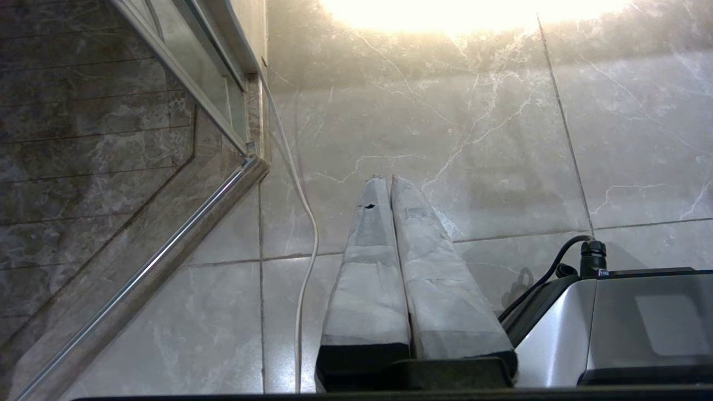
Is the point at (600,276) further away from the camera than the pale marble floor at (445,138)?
no
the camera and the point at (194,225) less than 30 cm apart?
no
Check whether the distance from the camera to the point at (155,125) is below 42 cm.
no
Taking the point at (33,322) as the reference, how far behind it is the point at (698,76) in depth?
10.3 cm
